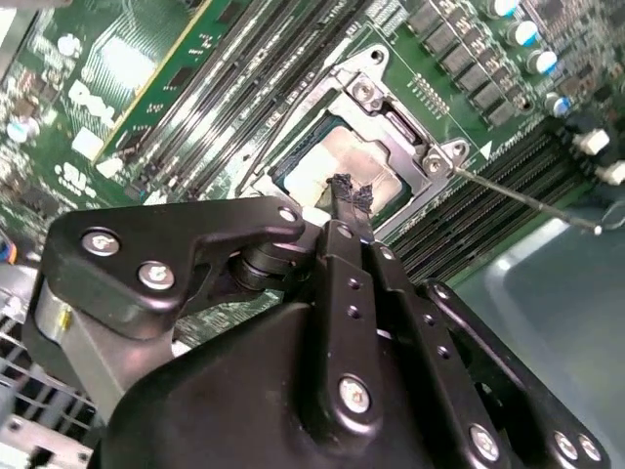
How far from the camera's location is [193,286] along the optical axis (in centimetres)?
9.4

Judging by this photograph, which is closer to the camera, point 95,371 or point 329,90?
point 95,371

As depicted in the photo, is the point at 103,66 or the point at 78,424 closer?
the point at 103,66

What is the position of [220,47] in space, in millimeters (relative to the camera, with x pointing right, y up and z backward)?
(-35, 72, -151)

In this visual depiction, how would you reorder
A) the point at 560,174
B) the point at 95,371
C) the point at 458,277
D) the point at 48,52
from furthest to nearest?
1. the point at 458,277
2. the point at 560,174
3. the point at 48,52
4. the point at 95,371

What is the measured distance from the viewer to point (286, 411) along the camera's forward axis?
0.206 ft

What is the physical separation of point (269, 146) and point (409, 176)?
6.4 centimetres

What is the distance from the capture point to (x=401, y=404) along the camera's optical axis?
7.5 cm

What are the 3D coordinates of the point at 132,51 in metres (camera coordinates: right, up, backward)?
(-0.072, 0.074, -0.156)

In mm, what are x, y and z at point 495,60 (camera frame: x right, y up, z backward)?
(75, 70, -156)

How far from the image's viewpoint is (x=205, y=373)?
2.43 inches

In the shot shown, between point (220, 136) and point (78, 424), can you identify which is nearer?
point (220, 136)

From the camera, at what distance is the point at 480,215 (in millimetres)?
191

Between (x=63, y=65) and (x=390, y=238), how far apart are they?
0.164 m

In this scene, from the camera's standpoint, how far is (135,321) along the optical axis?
66 mm

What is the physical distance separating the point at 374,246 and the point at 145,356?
78 mm

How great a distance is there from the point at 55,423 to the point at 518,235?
274 mm

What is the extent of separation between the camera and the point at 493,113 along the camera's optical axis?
0.161m

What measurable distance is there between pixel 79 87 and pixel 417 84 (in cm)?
14.3

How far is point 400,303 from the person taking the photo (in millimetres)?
98

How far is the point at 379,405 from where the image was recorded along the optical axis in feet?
0.206

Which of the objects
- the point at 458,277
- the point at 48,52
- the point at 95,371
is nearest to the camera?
the point at 95,371

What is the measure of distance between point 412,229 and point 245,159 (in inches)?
3.46
